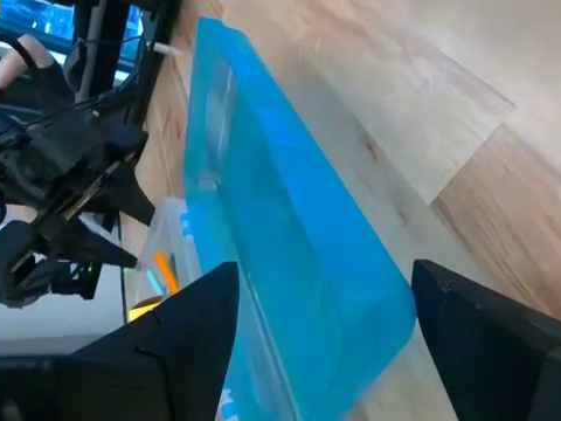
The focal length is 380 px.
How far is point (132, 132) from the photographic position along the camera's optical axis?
0.37m

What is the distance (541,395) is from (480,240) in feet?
0.23

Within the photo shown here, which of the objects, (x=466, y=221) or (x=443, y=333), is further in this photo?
(x=466, y=221)

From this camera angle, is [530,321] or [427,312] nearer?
[530,321]

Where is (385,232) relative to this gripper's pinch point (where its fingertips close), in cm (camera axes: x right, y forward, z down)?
(2.9, 4.7, -1.0)

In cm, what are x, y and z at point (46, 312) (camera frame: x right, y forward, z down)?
(-191.5, 313.8, 83.8)

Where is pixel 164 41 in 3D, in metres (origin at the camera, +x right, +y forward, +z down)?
(-0.154, 0.508, -0.225)

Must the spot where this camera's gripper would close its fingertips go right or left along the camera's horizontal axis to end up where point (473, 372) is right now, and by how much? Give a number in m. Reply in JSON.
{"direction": "right", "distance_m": 0.024}

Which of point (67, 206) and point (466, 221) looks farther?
point (67, 206)

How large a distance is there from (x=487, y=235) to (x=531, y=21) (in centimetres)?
6.8

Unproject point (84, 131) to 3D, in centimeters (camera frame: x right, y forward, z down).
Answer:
(-16.1, 31.5, -6.5)

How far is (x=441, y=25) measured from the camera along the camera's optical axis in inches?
5.66

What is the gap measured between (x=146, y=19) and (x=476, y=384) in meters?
0.59

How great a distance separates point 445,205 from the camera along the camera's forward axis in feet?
0.44

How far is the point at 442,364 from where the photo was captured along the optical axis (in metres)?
0.09

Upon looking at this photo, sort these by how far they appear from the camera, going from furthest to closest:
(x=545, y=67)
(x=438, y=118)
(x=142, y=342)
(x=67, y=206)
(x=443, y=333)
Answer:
(x=67, y=206)
(x=438, y=118)
(x=545, y=67)
(x=443, y=333)
(x=142, y=342)

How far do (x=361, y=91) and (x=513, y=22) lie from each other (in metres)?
0.07

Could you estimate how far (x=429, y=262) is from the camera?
0.10 m

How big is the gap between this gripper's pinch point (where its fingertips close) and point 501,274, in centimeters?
5.4

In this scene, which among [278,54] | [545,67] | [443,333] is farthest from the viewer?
[278,54]

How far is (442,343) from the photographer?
86mm

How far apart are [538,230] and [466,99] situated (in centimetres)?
5.2

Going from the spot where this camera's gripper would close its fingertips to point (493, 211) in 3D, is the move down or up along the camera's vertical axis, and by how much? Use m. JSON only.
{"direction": "up", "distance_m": 0.019}

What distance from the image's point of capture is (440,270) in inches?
3.74

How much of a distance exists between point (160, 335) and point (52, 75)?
12.38 inches

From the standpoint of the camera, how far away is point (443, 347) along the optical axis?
0.282 ft

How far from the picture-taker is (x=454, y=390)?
0.270ft
